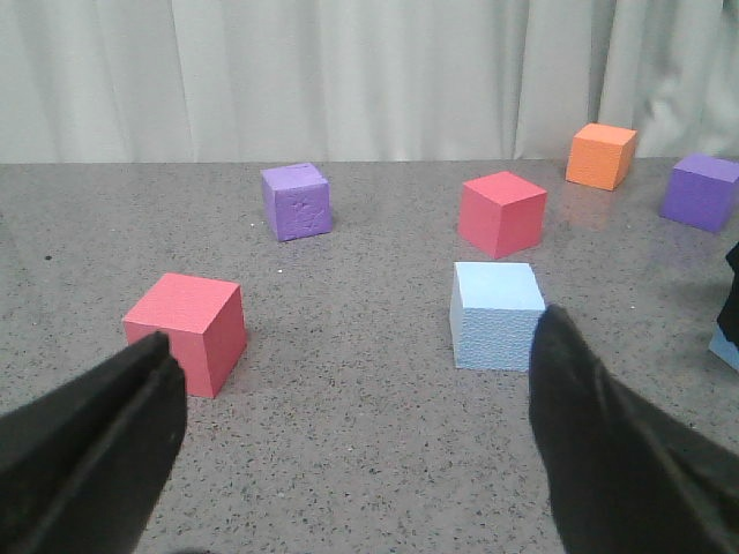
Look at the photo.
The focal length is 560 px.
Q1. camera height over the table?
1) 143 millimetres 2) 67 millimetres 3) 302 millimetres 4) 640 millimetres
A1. 3

